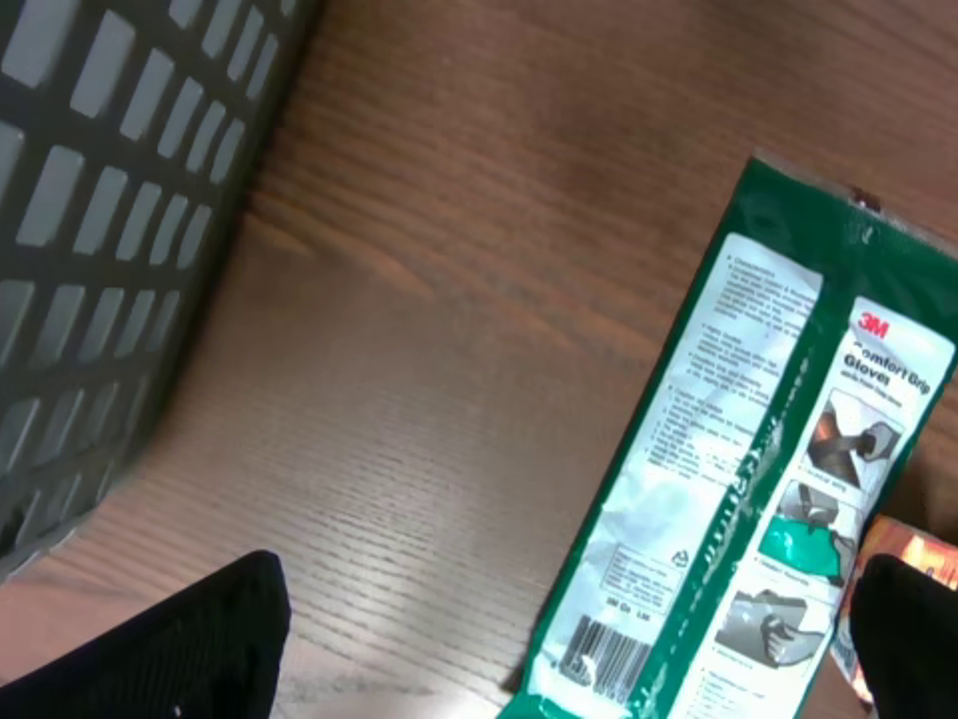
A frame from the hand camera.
If the camera had to dodge the green glove pack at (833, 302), which way should it dodge, right or left? Return JSON.
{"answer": "left"}

If a printed copy of the photo were rotated by 180 degrees twice, where would the green glove pack be, right or left? Return JSON.
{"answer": "right"}

